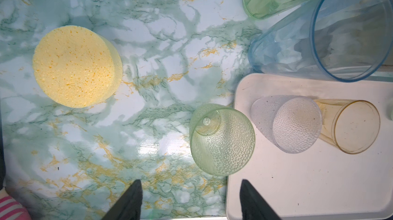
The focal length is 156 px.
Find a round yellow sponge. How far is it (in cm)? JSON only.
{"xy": [75, 66], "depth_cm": 20.9}
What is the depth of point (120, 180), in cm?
27.1
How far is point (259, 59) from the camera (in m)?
0.232
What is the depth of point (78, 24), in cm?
23.5
